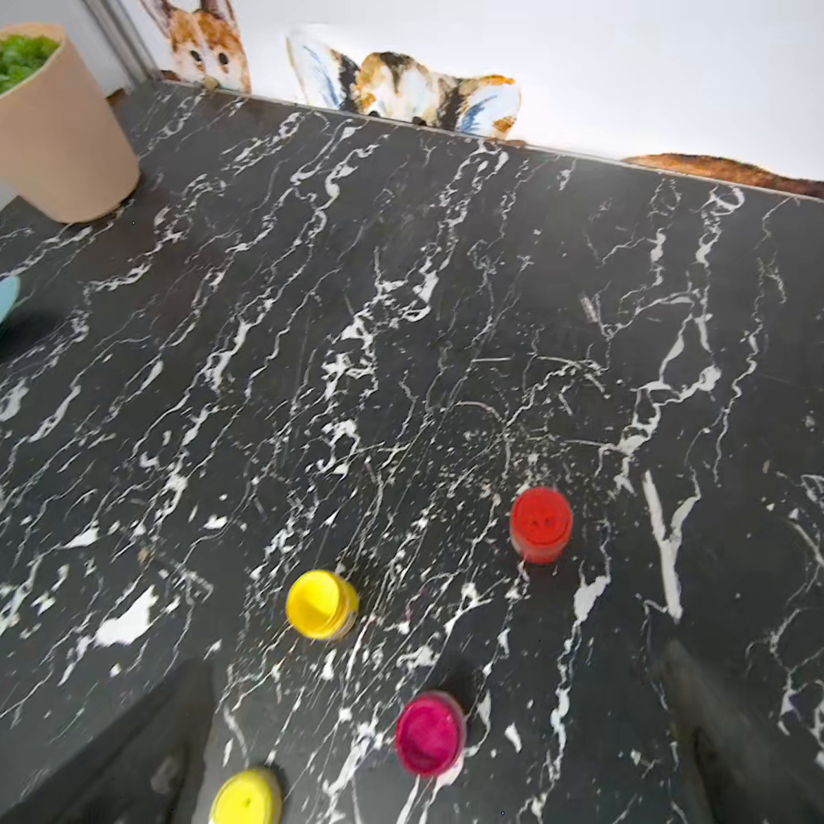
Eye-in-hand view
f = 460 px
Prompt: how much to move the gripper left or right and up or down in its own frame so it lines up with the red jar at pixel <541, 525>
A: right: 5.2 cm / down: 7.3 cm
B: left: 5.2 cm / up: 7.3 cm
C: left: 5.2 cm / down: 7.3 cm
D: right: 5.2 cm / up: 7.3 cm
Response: A

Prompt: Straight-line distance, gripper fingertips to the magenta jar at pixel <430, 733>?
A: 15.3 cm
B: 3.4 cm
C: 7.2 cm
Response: A

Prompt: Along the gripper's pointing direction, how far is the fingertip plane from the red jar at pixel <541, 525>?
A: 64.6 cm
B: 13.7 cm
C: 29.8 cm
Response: B

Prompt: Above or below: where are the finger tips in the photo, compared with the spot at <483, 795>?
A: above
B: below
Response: A

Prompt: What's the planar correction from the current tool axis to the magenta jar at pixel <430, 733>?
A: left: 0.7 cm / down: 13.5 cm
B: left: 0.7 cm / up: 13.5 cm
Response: A

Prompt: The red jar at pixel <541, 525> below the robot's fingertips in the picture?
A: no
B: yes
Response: A

